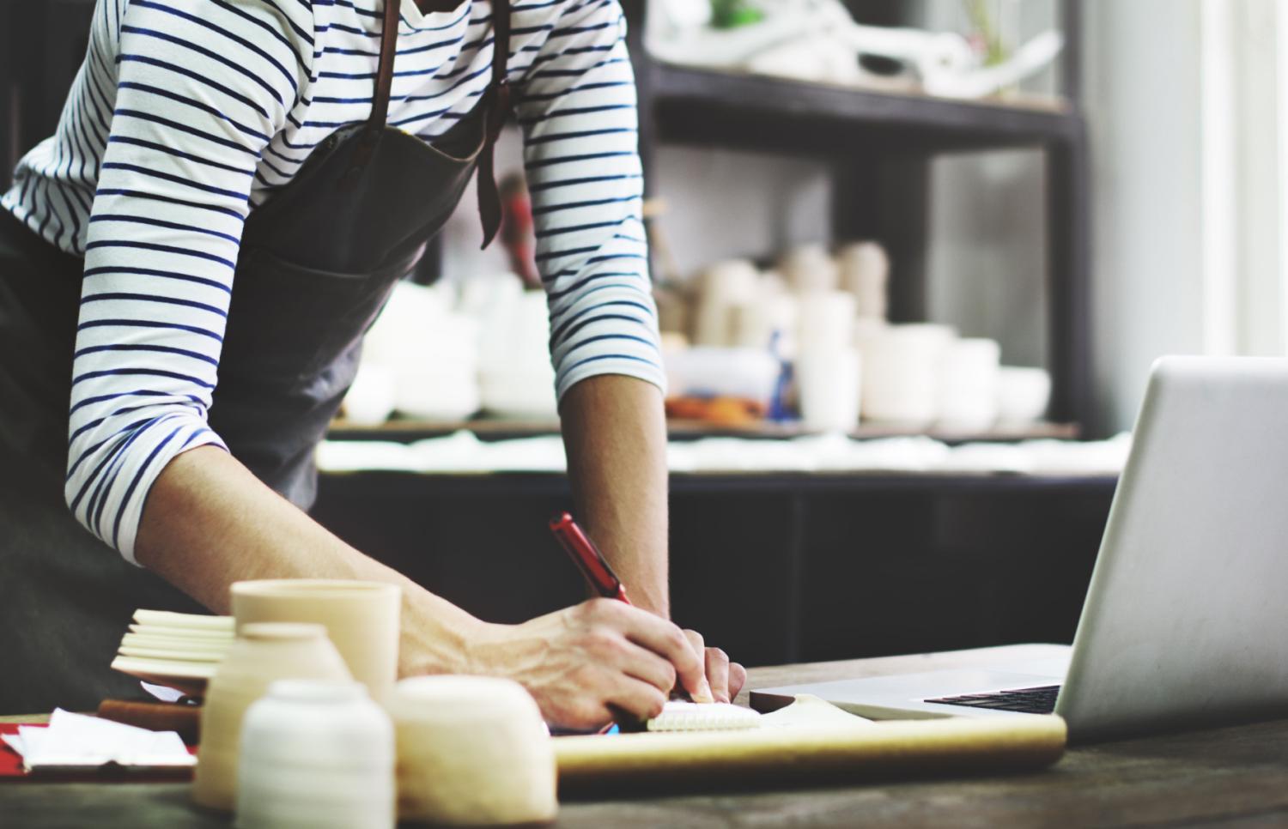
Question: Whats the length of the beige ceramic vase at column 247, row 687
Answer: 0.11 meters.

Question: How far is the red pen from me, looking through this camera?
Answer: 1.45 meters.

